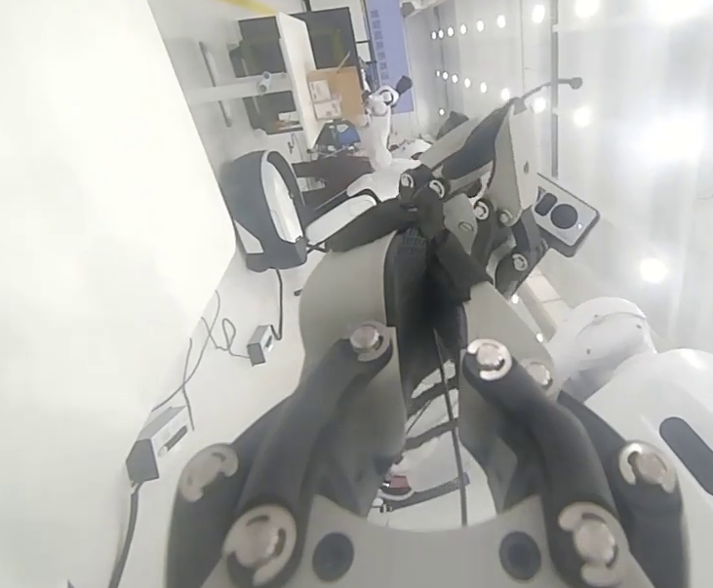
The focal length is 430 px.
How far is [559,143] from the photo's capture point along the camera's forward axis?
564.9 centimetres

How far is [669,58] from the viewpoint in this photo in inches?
140.16

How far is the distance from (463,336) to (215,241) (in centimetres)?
67.8

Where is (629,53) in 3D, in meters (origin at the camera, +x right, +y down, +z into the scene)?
(2.994, -2.648, 4.022)

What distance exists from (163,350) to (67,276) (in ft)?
0.480

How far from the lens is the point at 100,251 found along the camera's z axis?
46.7 cm

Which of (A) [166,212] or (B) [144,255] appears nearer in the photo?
(B) [144,255]

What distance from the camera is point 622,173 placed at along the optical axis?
14.927ft

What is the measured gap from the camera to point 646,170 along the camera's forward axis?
4176mm

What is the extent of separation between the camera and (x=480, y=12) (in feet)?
21.397

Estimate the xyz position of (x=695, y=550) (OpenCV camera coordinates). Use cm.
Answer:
(23.5, 17.6, 28.1)

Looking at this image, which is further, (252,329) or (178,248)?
(252,329)

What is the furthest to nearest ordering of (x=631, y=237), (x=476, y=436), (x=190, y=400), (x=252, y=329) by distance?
(x=631, y=237) > (x=252, y=329) > (x=190, y=400) > (x=476, y=436)

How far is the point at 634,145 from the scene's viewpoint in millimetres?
4255

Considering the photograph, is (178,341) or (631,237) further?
(631,237)

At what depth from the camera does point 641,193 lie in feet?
14.226

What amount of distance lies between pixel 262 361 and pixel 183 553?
105.28 inches

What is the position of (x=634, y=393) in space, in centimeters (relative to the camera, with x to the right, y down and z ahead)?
(26.9, 9.5, 38.7)

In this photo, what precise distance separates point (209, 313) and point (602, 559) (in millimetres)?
2297

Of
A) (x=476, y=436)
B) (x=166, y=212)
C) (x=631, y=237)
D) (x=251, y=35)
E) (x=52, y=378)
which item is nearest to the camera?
(x=476, y=436)

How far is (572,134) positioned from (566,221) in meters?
6.201

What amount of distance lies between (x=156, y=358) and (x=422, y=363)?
46.4 cm

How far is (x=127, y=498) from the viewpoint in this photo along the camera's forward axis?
62.78 inches
